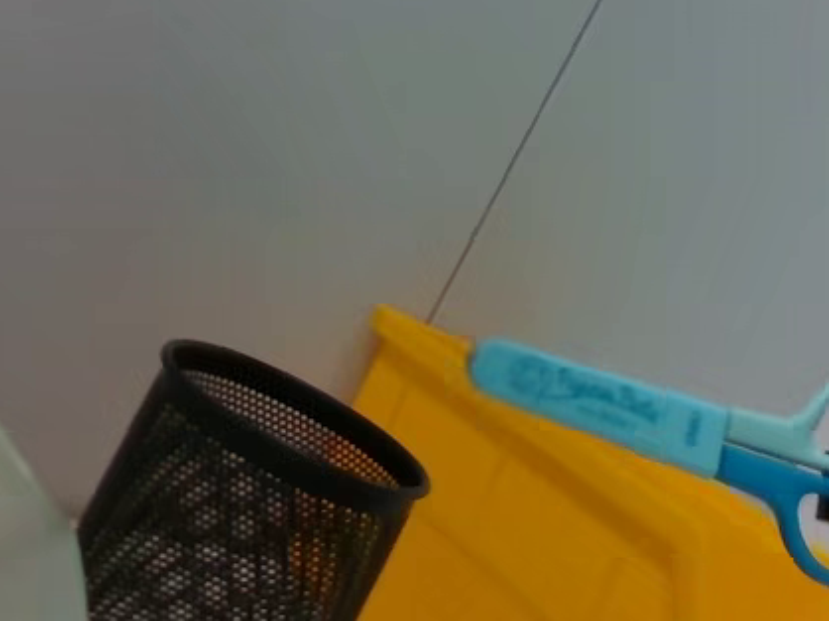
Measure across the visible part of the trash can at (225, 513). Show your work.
Real size ≈ 7.4 cm
Edge pixels: (113, 459), (372, 584)
Apparent size = √((372 - 113)² + (584 - 459)²) = 288 px
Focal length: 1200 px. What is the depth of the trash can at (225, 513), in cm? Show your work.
Depth = focal length × real size / apparent size = 1200 × 7.4 / 288 = 30.8 cm
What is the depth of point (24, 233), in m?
0.422
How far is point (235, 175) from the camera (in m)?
0.467
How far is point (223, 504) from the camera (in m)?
0.295
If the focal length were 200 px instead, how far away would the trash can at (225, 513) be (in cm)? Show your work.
Depth = focal length × real size / apparent size = 200 × 7.4 / 288 = 5.1 cm
